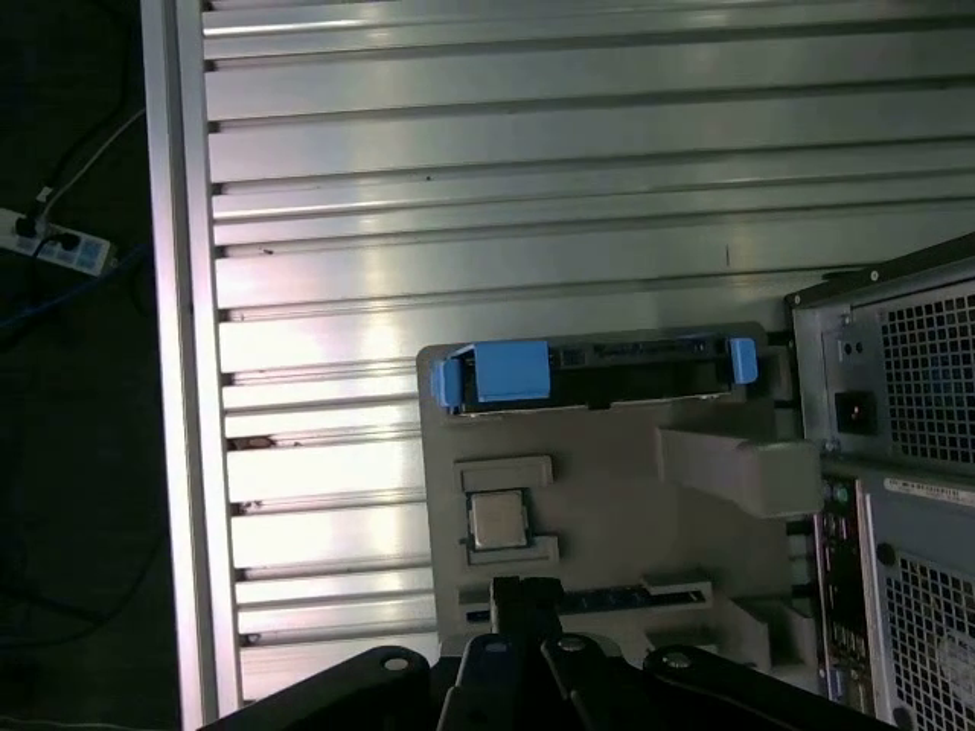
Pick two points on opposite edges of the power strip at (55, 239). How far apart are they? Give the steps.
Real size ≈ 7.5 cm
Endpoints: (49, 263), (60, 226)
Size in the image = sqrt((60 - 49)^2 + (263 - 226)^2) = 39 px
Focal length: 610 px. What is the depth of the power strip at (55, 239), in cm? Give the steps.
Distance = focal length * real size / size in the image = 610 * 7.5 / 39 = 117.3 cm
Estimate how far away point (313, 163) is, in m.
0.381
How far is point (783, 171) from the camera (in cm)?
38.7
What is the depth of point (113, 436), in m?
1.178
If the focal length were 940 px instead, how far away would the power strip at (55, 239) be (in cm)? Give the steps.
Distance = focal length * real size / size in the image = 940 * 7.5 / 39 = 180.8 cm
